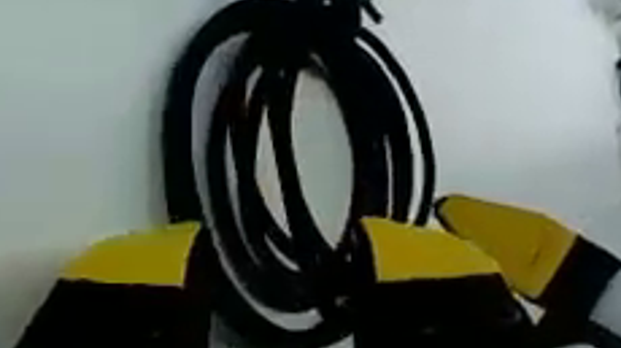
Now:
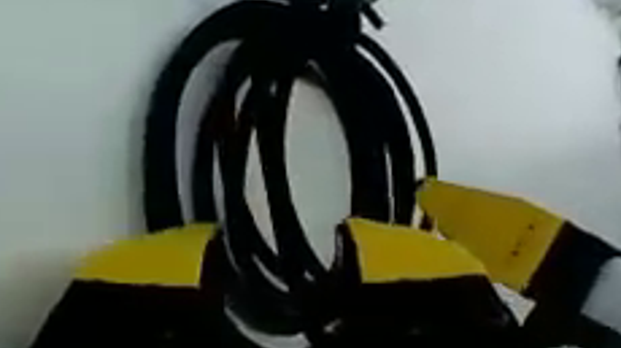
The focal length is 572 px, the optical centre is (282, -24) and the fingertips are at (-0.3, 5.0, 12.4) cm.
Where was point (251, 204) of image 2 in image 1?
[262, 188]
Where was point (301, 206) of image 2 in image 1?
[308, 191]
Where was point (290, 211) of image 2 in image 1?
[299, 196]
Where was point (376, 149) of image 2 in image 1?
[377, 141]
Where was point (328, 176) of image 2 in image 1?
[331, 162]
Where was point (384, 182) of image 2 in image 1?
[385, 172]
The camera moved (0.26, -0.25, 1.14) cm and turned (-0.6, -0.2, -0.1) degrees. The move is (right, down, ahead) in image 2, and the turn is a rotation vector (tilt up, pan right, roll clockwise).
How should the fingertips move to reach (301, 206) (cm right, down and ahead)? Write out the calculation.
In image 1: (308, 191)
Lens distortion: large, but it has little effect on this depth
Without the rotation = (308, 191) rotated by (0.6, 0.2, 0.1) degrees = (310, 184)
Shift in y = 184 − 206 = -22 px
Pixels from centre = 184 − (-24) = 208 px
Depth = (focal length × move down − pixels from centre × move ahead) / shift = (572 × (-0.25) − 208 × 1.14) / (-22) = (-143 − 237.12) / (-22) = -380.12 / (-22) = 17.3 cm
Right of the camera ≈ 0.6 cm
Down from the camera ≈ 7.4 cm
Offset = (right, down, depth) − fingertips = (0.6, 7.4, 17.3) − (-0.3, 5.0, 12.4) = (0.9, 2.4, 4.9) cm
Is that point where the fingertips would close? no
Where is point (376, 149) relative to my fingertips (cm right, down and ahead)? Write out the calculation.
In image 1: (377, 141)
Lens distortion: too large to triangulate
Estimated depth ≈ 18.5 cm
Right of the camera ≈ 3.2 cm
Down from the camera ≈ 5.9 cm
Offset = (right, down, depth) − fingertips = (3.2, 5.9, 18.5) − (-0.3, 5.0, 12.4) = (3.5, 0.9, 6.1) cm
Is that point where the fingertips would close? no
